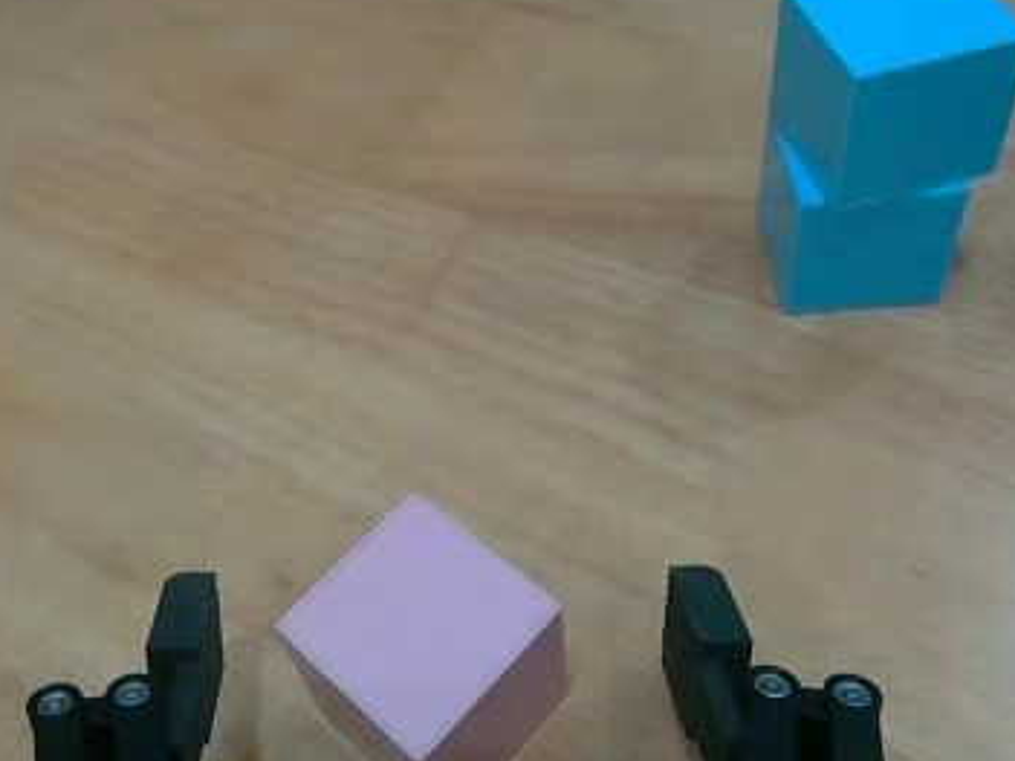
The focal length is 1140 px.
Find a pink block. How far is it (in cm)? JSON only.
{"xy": [426, 643], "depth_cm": 16.0}
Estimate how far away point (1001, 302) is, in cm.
21.9
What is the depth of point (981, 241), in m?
0.230
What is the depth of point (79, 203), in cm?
28.8
